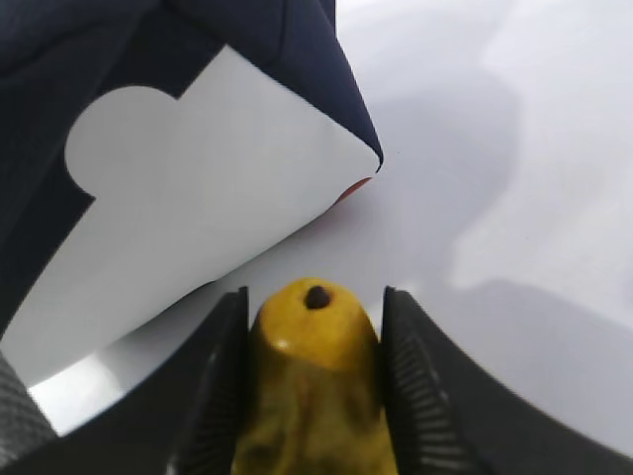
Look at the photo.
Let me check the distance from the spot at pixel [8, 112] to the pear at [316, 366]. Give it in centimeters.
The actual distance between the spot at pixel [8, 112] and the pear at [316, 366] is close to 7.2 cm.
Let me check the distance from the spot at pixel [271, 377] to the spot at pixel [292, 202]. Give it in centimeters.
The actual distance between the spot at pixel [271, 377] and the spot at pixel [292, 202] is close to 12.3 cm.
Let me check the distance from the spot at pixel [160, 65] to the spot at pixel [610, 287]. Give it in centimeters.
The actual distance between the spot at pixel [160, 65] and the spot at pixel [610, 287] is close to 17.2 cm.
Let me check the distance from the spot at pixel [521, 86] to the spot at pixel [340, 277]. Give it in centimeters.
The actual distance between the spot at pixel [521, 86] and the spot at pixel [340, 277] is close to 16.0 cm.
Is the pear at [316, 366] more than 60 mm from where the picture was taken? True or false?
true
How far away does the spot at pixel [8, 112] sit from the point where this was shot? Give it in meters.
The spot at pixel [8, 112] sits 0.083 m from the camera.
